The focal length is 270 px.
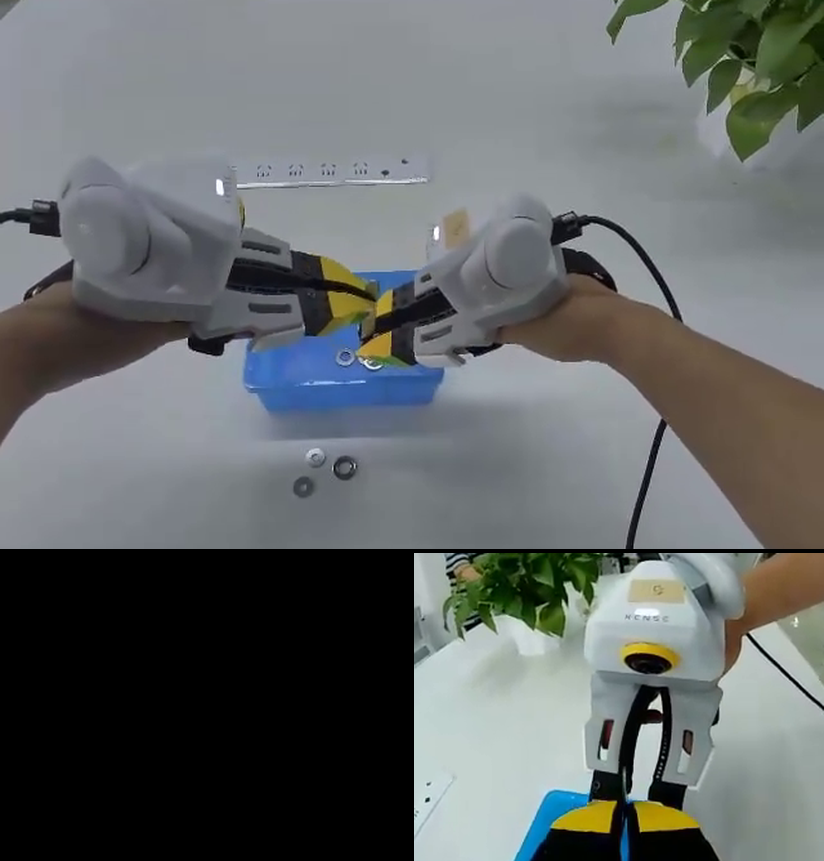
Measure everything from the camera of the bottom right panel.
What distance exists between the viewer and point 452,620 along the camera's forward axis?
1.559ft

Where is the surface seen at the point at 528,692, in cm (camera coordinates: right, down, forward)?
(-17.8, -2.6, 50.3)

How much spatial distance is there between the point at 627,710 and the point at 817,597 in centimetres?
19.1

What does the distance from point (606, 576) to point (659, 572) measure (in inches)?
64.64

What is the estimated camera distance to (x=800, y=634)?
7.331ft

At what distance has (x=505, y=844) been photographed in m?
0.246

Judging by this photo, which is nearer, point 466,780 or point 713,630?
point 713,630

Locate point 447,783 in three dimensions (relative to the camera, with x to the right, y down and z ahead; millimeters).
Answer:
(-252, 119, 324)

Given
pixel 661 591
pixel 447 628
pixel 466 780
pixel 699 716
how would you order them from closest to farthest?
1. pixel 661 591
2. pixel 699 716
3. pixel 466 780
4. pixel 447 628

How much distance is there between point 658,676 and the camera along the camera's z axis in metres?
0.151

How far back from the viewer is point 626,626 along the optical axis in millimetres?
111

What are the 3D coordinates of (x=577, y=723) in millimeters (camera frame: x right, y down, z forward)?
(-64, 25, 406)

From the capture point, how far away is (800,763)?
0.881ft

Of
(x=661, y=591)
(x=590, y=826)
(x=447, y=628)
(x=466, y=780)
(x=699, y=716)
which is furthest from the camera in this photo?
(x=447, y=628)

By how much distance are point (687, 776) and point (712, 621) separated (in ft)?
0.295

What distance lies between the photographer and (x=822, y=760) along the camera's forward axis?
0.854ft

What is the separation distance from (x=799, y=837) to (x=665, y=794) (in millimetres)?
176

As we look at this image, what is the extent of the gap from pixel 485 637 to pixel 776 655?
94.7cm

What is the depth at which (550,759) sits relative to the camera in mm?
349

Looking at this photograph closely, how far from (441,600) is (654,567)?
310.1cm

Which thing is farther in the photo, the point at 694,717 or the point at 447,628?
the point at 447,628

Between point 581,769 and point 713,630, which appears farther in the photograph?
point 581,769

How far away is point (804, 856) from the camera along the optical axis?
0.587 feet
